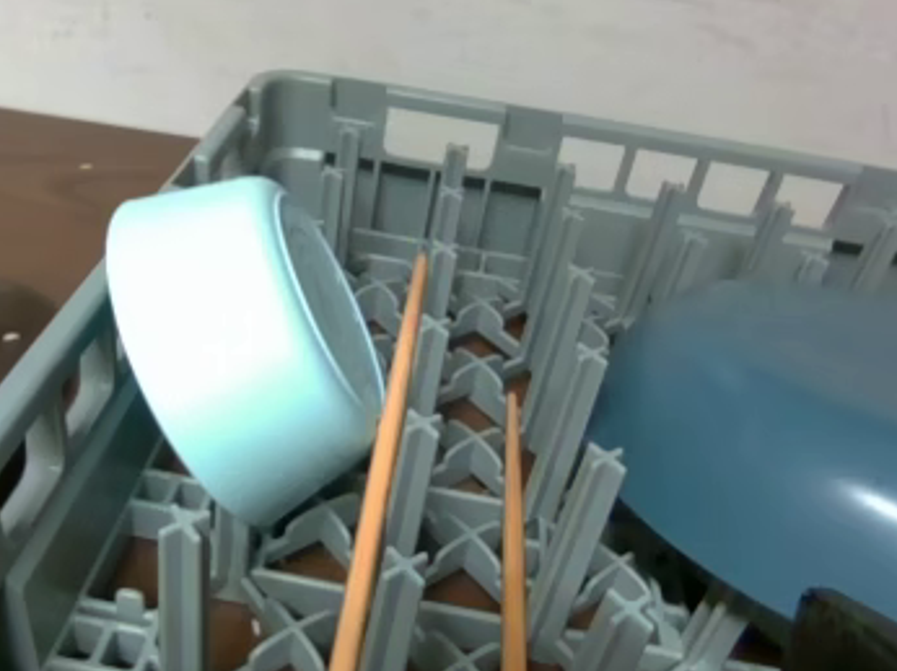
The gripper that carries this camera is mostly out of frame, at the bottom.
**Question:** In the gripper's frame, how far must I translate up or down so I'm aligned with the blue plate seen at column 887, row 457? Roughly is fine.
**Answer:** The TCP, moving up or down in the gripper's frame to center on the blue plate seen at column 887, row 457, needs to go 5 centimetres down.

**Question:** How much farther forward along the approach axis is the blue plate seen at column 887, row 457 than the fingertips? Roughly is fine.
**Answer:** The axial distance from the jaws to the blue plate seen at column 887, row 457 is 12 centimetres.

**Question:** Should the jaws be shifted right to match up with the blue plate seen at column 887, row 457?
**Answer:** Yes

